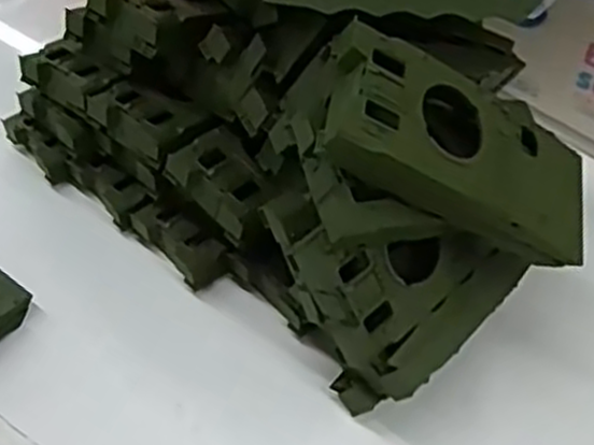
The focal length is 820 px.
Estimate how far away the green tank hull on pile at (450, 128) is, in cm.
26.9
